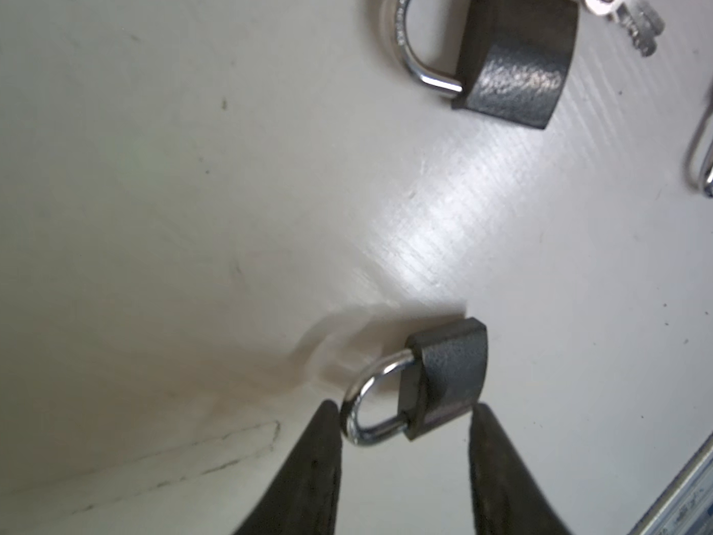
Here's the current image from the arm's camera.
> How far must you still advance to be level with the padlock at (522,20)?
About 3.6 cm.
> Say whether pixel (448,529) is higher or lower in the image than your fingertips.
Lower.
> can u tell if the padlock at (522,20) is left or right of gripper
Right.
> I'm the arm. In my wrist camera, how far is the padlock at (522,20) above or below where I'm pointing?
Up: 9.3 cm.
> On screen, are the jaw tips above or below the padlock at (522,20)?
Below.
